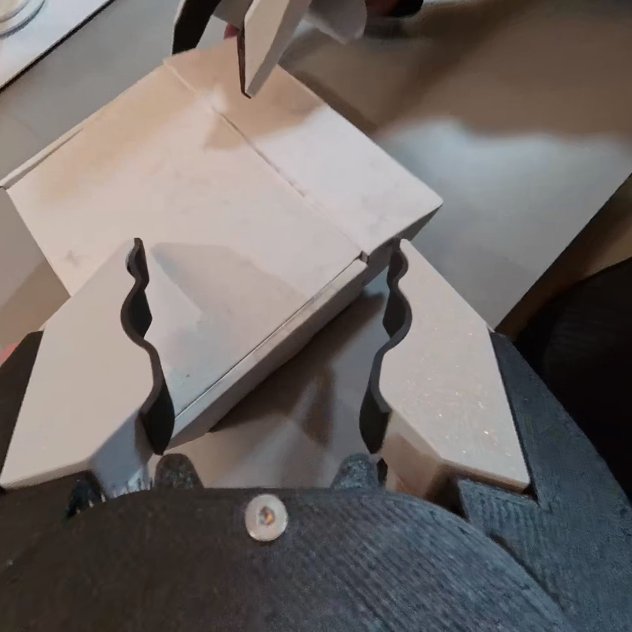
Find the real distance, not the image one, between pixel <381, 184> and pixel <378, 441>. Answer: 11.1 centimetres.
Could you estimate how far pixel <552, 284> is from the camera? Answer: 22.3 centimetres.
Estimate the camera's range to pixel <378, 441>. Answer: 8.0 centimetres.
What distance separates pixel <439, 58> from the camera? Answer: 22.2 centimetres.
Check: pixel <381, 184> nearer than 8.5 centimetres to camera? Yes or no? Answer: No.
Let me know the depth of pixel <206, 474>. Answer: 17.6 centimetres.
